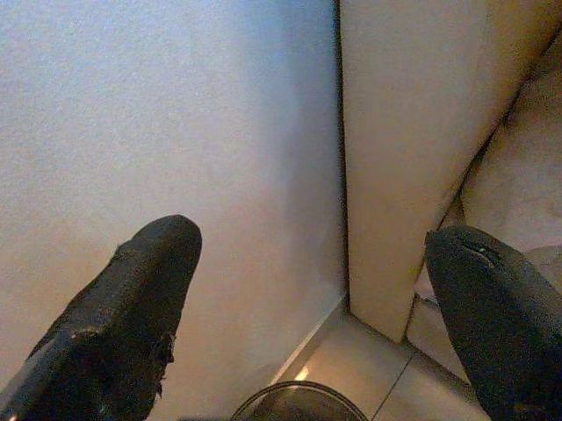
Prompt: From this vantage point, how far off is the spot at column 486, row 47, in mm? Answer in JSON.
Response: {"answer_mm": 271}

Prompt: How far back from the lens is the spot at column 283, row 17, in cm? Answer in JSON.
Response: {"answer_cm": 29.7}

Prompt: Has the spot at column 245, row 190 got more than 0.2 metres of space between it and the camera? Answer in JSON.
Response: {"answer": true}

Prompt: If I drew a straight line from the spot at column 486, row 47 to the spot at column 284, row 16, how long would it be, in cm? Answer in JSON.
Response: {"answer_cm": 16.1}

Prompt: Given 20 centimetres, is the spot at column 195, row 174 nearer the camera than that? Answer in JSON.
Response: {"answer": false}

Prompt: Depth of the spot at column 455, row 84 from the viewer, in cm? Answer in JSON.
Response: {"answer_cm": 30.4}

